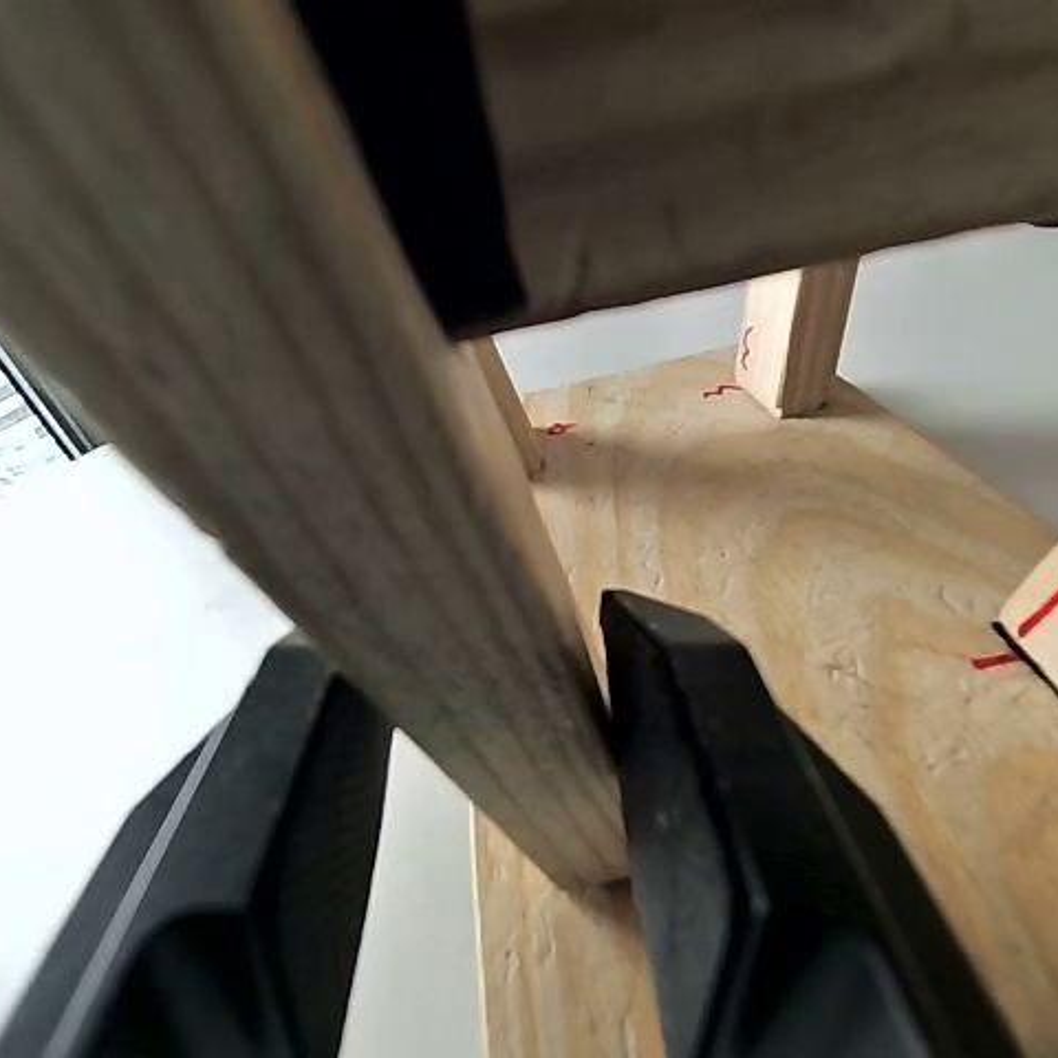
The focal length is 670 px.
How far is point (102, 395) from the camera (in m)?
0.045
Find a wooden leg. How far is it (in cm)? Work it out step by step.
Location: (796, 309)
Edge pixels: (746, 323), (841, 343)
Span in the image = √((841 − 746)² + (343 − 323)²) = 97 px
Real span ≈ 3.3 cm
Distance from the camera = focal length × real span / span in the image = 670 × 3.3 / 97 = 22.8 cm
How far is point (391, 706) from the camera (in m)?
0.068
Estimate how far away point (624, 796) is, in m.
0.083
